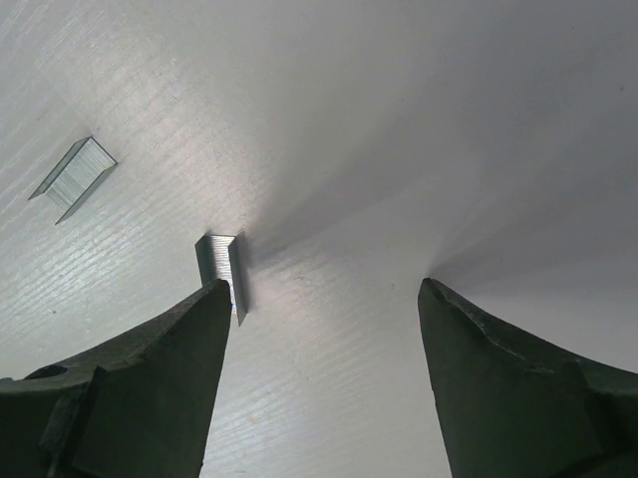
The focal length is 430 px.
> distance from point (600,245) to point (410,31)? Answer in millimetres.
It's about 87 mm.
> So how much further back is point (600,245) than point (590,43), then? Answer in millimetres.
Roughly 23 mm.
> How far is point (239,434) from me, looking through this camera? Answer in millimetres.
Its depth is about 205 mm.
